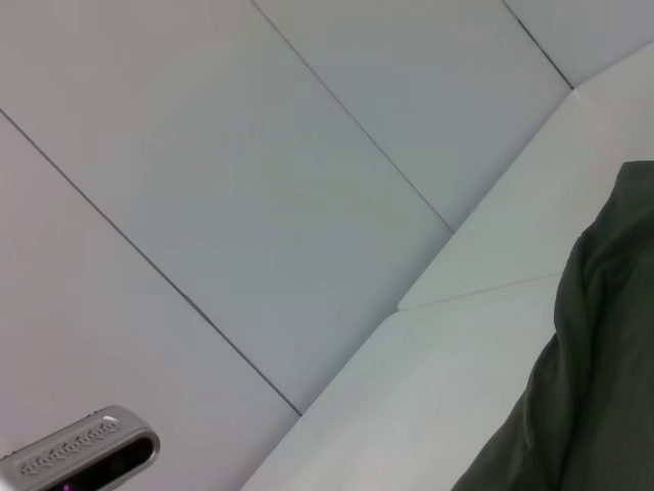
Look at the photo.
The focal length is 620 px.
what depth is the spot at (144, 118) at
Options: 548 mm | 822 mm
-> 822 mm
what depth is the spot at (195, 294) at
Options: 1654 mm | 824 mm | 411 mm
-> 824 mm
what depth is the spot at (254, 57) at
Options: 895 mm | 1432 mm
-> 895 mm
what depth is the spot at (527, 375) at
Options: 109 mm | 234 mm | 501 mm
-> 501 mm
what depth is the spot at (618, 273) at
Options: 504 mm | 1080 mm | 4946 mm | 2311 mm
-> 504 mm
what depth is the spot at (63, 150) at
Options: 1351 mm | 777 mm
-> 777 mm
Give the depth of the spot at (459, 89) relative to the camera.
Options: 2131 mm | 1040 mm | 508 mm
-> 1040 mm
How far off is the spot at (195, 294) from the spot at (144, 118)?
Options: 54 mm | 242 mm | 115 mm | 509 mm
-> 242 mm
